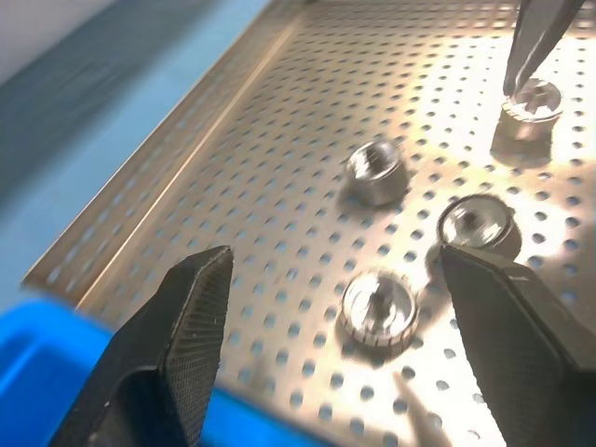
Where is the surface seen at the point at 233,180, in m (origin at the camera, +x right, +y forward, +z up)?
(-0.046, 0.264, 0.034)

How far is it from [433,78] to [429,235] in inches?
5.76

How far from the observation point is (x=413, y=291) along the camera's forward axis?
189 mm

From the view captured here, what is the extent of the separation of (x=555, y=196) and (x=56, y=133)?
41.2cm

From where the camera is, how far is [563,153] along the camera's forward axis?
0.217 metres

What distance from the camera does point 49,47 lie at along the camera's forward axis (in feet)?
1.539

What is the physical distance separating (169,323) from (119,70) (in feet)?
1.367

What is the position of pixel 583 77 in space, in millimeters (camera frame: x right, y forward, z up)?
(198, 247, 104)

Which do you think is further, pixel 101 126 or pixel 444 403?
pixel 101 126

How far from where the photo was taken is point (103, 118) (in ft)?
1.134

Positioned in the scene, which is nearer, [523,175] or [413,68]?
[523,175]

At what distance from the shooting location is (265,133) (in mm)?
286

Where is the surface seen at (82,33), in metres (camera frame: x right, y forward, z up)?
(-0.285, 0.475, 0.258)

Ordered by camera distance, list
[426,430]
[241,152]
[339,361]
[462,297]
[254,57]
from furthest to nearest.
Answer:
1. [254,57]
2. [241,152]
3. [339,361]
4. [426,430]
5. [462,297]

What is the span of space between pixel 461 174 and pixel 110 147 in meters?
0.284

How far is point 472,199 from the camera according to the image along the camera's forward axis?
7.19 inches

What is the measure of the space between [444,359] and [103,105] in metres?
0.372

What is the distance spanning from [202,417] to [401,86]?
10.97 inches

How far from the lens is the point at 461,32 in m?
0.309

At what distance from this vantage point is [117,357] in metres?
0.061

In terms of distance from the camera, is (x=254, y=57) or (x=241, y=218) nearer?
(x=241, y=218)

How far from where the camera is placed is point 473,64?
28.1 cm

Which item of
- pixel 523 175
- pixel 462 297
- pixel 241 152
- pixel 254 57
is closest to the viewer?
pixel 462 297
